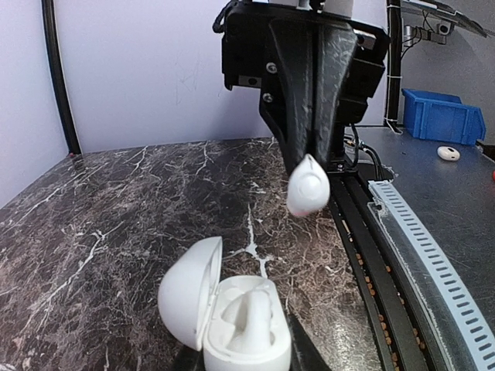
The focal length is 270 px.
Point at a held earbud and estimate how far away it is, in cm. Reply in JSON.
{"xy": [308, 185], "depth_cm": 9.2}
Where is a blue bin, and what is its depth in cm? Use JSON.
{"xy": [442, 120], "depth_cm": 54.2}
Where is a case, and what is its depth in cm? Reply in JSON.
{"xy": [246, 328], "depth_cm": 6.3}
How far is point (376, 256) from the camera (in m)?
0.275
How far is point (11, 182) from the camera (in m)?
0.515
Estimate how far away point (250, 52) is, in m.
0.143
